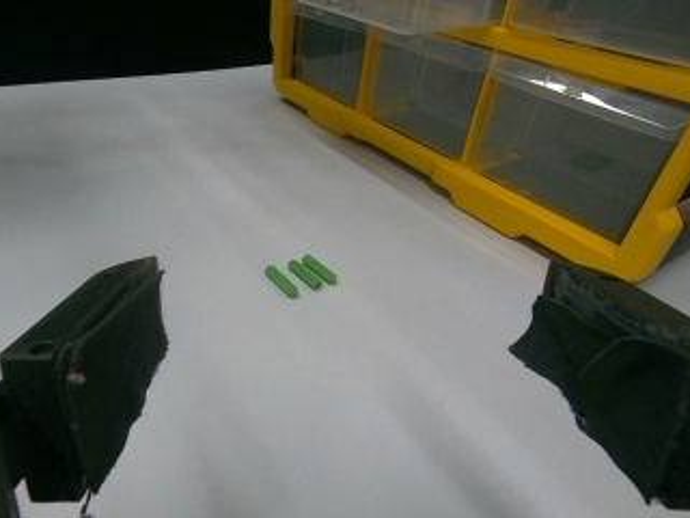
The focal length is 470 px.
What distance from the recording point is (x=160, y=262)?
0.861 feet

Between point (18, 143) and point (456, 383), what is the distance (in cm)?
38.3

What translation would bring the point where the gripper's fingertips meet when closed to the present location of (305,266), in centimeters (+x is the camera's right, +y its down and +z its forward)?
(-2.2, -0.4, 15.8)

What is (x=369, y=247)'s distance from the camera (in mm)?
300

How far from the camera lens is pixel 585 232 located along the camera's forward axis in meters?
0.295

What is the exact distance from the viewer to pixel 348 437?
18.9cm

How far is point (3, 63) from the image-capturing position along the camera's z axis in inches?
22.79

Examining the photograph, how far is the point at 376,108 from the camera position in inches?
16.22

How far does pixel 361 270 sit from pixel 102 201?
0.602ft

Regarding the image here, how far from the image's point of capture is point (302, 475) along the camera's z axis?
17.3cm

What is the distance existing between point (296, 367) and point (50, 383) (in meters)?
0.158

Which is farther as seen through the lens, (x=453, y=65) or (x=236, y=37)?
(x=236, y=37)

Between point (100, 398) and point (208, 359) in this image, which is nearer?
point (100, 398)

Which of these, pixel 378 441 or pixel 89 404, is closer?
pixel 89 404

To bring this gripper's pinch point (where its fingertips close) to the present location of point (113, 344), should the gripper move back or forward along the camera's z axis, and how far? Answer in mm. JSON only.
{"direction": "back", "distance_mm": 39}

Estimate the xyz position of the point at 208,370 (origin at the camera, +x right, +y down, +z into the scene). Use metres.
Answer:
(-0.062, 0.050, 0.205)

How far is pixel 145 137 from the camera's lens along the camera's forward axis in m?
0.396

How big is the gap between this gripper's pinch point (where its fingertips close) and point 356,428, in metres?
0.101

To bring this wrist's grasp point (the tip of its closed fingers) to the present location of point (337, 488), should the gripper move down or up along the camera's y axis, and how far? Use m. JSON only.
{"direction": "down", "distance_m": 0.076}

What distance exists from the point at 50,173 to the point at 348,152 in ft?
0.785

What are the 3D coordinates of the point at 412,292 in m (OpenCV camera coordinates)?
(0.038, 0.019, 0.269)

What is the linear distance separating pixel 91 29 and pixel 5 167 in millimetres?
387

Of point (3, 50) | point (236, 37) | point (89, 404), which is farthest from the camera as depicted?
point (236, 37)

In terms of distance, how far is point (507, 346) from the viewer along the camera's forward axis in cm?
24.3

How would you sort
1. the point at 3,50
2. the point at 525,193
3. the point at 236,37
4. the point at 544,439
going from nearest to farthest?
the point at 544,439
the point at 525,193
the point at 3,50
the point at 236,37

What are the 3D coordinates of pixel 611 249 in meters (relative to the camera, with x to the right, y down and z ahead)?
(0.152, -0.006, 0.283)

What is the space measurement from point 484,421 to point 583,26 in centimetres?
21.4
